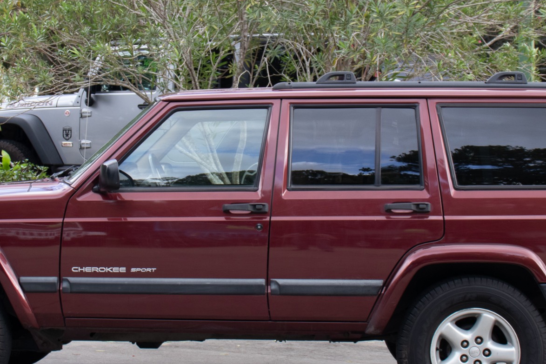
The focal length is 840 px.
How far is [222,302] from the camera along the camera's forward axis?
4.73 m

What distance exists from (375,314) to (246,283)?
732mm

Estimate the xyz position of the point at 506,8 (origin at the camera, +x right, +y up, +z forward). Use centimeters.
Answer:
(211, 157, 763)

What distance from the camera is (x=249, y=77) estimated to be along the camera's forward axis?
856 cm

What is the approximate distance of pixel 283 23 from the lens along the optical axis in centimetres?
721

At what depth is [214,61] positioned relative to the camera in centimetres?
812

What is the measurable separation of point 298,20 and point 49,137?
4884 millimetres

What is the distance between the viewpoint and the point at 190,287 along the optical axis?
15.5ft

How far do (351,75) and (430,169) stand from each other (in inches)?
29.9

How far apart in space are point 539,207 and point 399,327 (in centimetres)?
105

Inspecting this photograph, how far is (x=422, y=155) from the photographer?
4.87 metres

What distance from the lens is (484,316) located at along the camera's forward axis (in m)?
4.76

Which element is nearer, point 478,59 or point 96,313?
point 96,313

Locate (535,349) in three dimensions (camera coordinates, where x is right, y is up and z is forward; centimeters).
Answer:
(143, -92, 471)

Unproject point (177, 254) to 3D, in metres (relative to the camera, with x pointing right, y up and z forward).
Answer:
(-0.53, -0.41, 4.72)

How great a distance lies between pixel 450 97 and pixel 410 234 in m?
0.87

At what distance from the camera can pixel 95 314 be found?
479 cm

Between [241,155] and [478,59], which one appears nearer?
[241,155]

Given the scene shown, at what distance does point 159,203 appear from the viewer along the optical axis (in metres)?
4.77

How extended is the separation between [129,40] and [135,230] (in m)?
3.48

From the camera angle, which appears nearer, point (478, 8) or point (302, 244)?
point (302, 244)
